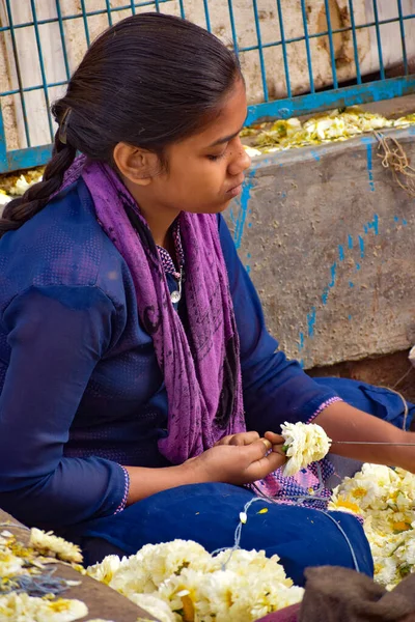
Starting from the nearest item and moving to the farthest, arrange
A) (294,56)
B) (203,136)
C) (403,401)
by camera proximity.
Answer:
(203,136)
(403,401)
(294,56)

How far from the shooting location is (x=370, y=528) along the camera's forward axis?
16.4 ft

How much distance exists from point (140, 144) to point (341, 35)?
4908 mm

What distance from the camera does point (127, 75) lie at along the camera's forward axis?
3987 mm

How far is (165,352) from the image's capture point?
4.27m

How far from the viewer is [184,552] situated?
3.47 metres

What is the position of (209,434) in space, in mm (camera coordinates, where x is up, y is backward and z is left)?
(-364, -4579, -5)

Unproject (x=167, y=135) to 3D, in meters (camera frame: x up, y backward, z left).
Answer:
(0.45, -4.00, 0.10)

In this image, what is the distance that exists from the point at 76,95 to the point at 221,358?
0.99 m

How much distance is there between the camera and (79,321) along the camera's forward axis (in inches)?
152

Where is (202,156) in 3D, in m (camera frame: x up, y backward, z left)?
(0.40, -4.06, 0.01)

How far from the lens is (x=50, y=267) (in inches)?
154

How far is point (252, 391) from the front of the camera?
5.06 m

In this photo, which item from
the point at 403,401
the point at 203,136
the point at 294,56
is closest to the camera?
the point at 203,136

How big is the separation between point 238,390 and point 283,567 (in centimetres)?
112

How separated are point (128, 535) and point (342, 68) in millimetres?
5284

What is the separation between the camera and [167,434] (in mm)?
4487

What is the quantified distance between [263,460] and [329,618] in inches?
77.9

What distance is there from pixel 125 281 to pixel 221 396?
784 mm

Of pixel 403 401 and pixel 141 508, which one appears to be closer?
pixel 141 508

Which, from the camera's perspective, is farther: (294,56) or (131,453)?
(294,56)

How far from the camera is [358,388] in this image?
5.86m

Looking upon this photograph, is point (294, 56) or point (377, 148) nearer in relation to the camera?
point (377, 148)
